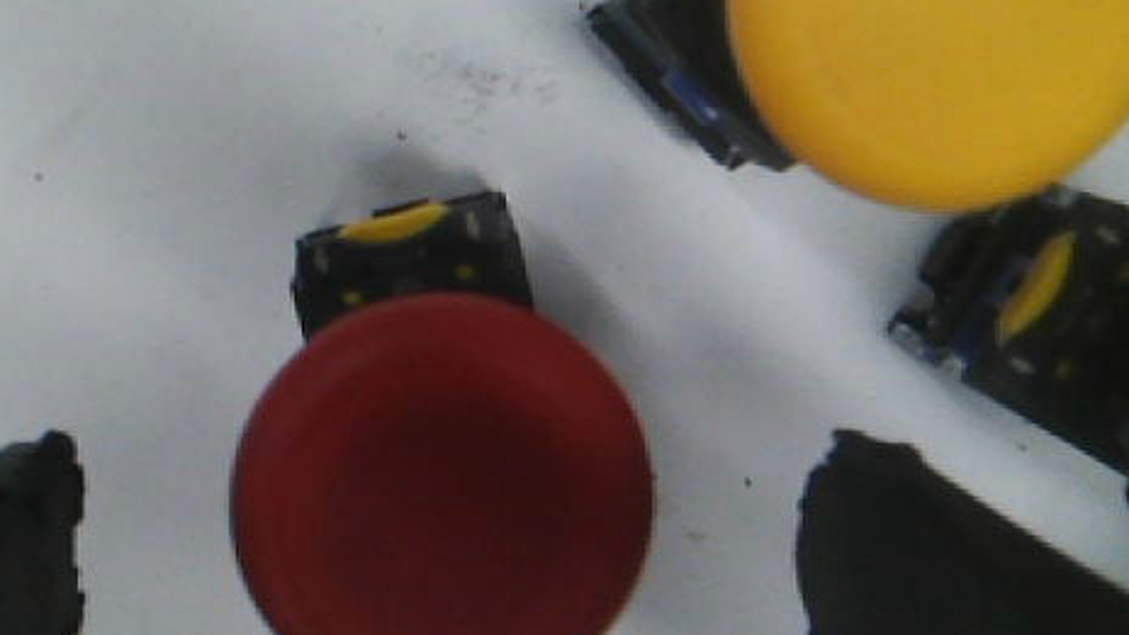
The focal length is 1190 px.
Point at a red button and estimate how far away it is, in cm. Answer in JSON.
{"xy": [444, 482], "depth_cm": 10.4}
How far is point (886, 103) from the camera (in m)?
0.101
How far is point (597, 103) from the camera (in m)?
0.176
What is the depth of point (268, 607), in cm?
10.6
